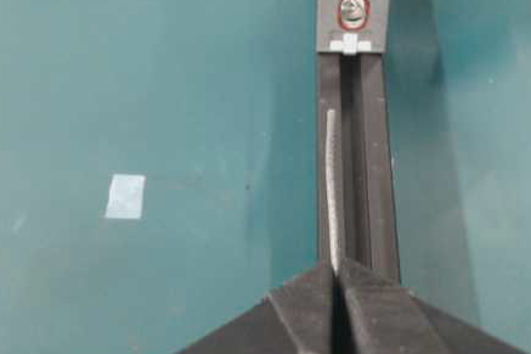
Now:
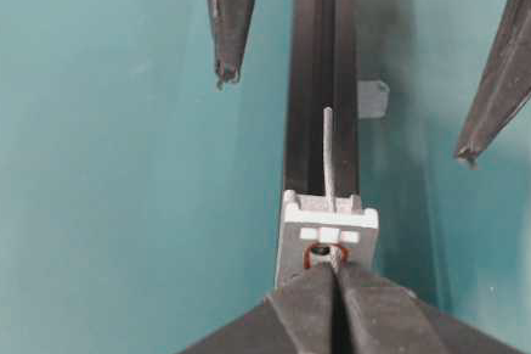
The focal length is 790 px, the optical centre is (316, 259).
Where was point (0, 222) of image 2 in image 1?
[98, 54]
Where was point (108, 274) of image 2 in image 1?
[185, 84]
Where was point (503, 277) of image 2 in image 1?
[501, 75]
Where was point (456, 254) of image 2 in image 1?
[461, 61]
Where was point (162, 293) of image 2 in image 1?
[228, 95]
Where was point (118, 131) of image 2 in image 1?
out of view
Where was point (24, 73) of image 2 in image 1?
out of view
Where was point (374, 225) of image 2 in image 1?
out of view
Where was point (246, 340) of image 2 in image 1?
on the gripper
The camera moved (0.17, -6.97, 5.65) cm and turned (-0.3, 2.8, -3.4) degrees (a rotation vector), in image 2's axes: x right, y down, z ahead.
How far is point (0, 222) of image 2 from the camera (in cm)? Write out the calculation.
Match in image 1: (98, 54)
Lens distortion: small
Without the rotation = (98, 54) rotated by (0.3, -2.8, 3.4) degrees = (68, 33)
Disparity in y = 33 - 222 = -189 px
Pixels from centre = 33 - 259 = -226 px
Depth = (focal length * move down - pixels from centre * move ahead) / disparity = (790 * (-6.97) - (-226) * 5.65) / (-189) = (-5506.3 - (-1276.9)) / (-189) = -4229.4 / (-189) = 22.4 cm
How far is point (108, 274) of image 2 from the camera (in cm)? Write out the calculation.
Match in image 1: (185, 84)
Lens distortion: small
Without the rotation = (185, 84) rotated by (0.3, -2.8, 3.4) degrees = (156, 69)
Disparity in y = 69 - 274 = -205 px
Pixels from centre = 69 - 259 = -190 px
Depth = (focal length * move down - pixels from centre * move ahead) / disparity = (790 * (-6.97) - (-190) * 5.65) / (-205) = (-5506.3 - (-1073.5)) / (-205) = -4432.8 / (-205) = 21.6 cm
